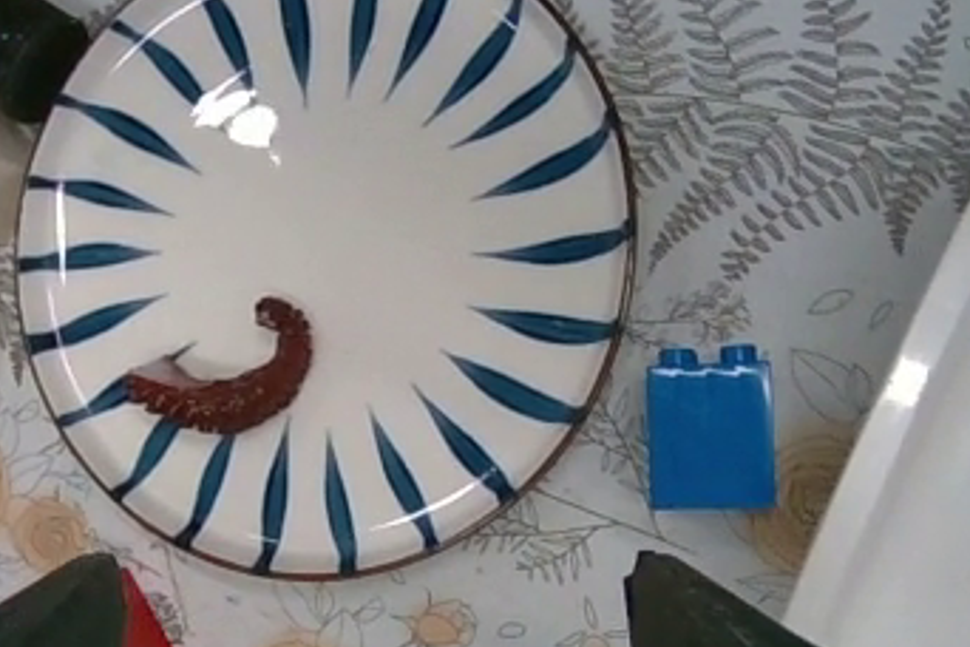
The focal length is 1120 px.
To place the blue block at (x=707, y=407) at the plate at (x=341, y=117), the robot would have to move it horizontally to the left in the image.
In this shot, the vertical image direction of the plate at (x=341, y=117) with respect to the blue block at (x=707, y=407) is up.
